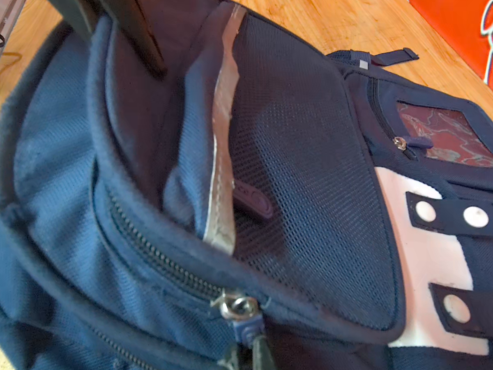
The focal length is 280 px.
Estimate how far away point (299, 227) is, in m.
0.114
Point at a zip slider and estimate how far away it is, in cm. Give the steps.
Position in the image: (238, 306)
Edges: (225, 291), (257, 335)
Size in pixels = sqrt((257 - 225)**2 + (335 - 291)**2) = 54 px
Real size ~ 1.7 cm
Depth = focal length * real size / size in pixels = 280 * 1.7 / 54 = 8.8 cm
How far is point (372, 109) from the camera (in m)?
0.283
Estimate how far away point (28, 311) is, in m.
0.100
